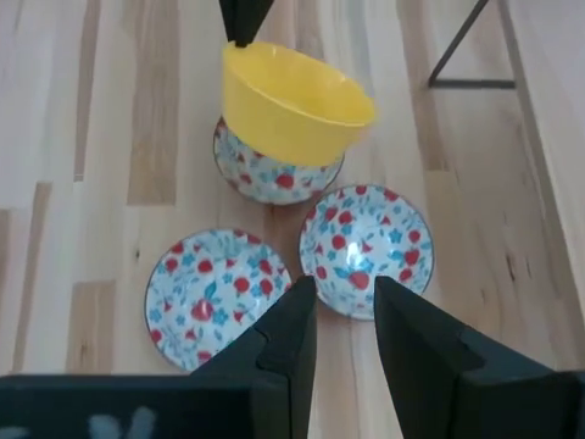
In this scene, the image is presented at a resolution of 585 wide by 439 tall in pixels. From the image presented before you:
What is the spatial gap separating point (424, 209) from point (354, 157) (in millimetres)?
93

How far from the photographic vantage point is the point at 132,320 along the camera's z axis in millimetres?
365

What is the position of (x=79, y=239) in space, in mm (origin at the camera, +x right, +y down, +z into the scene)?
(-201, 19, 383)

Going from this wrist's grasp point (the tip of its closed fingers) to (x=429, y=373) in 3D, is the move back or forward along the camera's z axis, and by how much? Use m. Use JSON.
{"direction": "back", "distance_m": 0.040}

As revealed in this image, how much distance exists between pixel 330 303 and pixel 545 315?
0.770 ft

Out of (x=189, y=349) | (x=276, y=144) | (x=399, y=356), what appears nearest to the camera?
(x=399, y=356)

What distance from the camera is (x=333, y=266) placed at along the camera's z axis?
0.381 m

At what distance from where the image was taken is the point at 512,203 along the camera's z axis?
42.6cm

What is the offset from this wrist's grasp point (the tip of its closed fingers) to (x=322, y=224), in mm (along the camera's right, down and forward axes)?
(13, -14, 263)

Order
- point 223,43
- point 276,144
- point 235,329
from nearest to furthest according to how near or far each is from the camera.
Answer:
point 276,144
point 235,329
point 223,43

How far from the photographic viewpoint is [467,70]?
0.473 meters

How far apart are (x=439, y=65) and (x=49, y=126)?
0.419 meters

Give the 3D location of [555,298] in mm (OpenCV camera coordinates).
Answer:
(274, 82, 397)

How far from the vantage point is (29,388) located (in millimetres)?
36

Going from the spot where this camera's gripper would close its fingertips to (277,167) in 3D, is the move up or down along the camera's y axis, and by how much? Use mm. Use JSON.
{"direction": "up", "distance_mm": 62}

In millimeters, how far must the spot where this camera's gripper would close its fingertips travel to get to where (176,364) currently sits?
242

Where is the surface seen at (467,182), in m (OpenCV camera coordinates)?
(0.193, -0.041, 0.429)

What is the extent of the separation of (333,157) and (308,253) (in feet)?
0.362

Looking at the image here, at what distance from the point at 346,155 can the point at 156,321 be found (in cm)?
25.0

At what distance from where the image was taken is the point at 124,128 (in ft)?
1.375

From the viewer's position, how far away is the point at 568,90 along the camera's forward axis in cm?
29.4

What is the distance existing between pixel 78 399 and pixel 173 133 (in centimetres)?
41.3

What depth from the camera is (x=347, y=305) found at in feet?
1.145

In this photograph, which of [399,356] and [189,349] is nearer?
[399,356]

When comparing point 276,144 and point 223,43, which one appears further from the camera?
point 223,43

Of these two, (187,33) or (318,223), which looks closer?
(318,223)

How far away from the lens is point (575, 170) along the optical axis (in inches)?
10.81
